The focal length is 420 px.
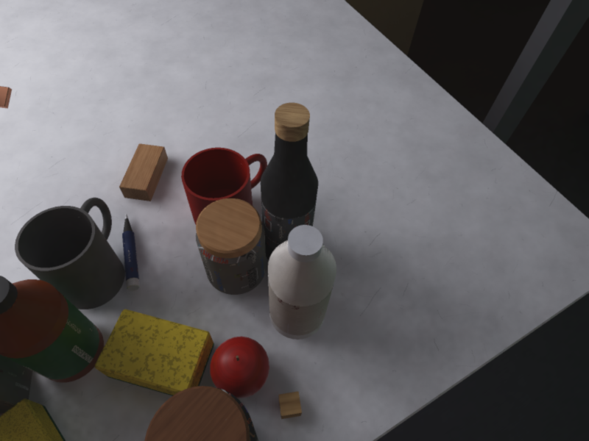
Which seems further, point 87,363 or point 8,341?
point 87,363

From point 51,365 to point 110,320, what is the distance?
0.303 ft

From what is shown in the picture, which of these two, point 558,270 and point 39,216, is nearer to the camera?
point 39,216

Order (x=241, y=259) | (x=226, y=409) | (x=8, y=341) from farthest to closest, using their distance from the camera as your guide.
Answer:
(x=241, y=259), (x=8, y=341), (x=226, y=409)

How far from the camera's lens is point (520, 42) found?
7.680 ft

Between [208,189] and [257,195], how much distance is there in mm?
68

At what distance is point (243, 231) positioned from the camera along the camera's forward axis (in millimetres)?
440

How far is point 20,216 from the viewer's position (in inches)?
22.25

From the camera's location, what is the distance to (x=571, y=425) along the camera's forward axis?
4.222ft

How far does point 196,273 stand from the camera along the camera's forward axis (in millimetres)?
529

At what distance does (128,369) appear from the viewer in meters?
0.425

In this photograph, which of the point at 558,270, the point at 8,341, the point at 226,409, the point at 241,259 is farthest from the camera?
the point at 558,270

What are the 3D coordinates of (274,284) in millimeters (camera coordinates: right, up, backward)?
(-19, -59, -395)

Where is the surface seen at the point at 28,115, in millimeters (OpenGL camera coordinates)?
(-418, 165, -666)

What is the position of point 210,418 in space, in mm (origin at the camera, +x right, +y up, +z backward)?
(-61, -143, -307)

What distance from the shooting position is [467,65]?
2215 mm

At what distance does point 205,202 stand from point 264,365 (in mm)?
193

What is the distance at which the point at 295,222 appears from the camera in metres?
0.449

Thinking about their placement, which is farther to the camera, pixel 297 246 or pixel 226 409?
pixel 297 246

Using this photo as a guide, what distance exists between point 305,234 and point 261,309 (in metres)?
0.177

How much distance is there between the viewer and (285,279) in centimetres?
38.4

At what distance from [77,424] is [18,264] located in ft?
0.716

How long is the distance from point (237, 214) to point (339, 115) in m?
0.320
